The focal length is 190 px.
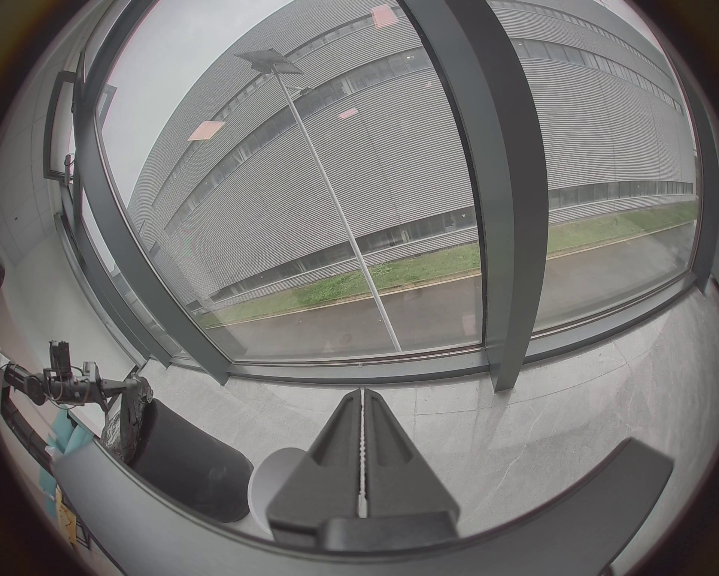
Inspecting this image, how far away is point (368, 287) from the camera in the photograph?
22.08 inches

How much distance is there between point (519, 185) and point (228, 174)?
0.66 m

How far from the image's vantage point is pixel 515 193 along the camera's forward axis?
21.3 centimetres

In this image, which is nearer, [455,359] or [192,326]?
[455,359]

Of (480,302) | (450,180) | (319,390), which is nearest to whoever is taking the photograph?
(450,180)

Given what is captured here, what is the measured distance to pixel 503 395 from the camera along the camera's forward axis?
1.503ft

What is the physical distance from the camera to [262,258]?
56.6 cm

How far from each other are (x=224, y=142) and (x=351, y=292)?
0.57m

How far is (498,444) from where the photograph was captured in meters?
0.36

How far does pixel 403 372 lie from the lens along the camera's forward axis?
2.057 feet

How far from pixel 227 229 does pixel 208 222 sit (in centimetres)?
8.7

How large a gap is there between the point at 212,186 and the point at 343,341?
69.1cm

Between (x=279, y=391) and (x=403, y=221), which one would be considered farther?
(x=279, y=391)

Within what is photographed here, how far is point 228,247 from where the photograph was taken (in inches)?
22.24

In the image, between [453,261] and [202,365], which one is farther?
[202,365]

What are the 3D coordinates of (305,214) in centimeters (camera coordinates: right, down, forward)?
(-13.8, -19.1, 46.6)

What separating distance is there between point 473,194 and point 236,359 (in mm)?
1357

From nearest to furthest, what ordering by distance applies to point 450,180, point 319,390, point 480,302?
point 450,180 → point 480,302 → point 319,390

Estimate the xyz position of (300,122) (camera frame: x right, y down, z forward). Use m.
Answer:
(-0.132, -0.376, 0.339)

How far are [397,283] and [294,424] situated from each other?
2.181 feet

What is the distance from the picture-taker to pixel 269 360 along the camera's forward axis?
91.5 cm

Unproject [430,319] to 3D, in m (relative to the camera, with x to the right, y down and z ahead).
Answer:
(0.225, 0.096, 0.584)

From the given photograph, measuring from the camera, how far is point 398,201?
1.344 feet
